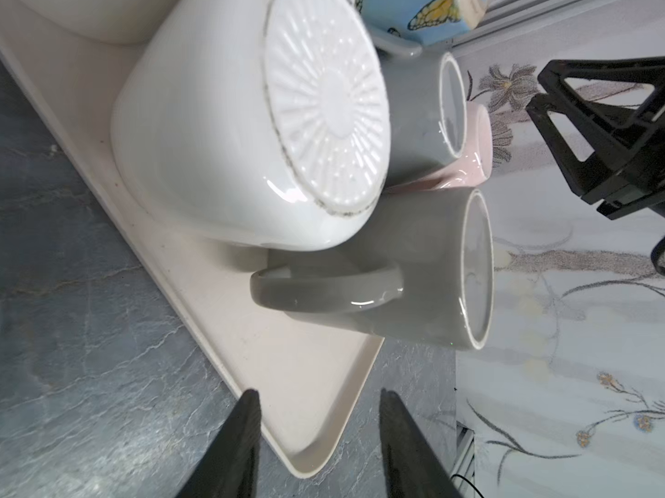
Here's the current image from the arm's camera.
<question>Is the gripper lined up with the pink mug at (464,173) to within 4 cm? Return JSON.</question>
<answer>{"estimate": false}</answer>
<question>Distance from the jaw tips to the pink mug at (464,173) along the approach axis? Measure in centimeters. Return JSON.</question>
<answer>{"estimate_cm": 13.7}</answer>
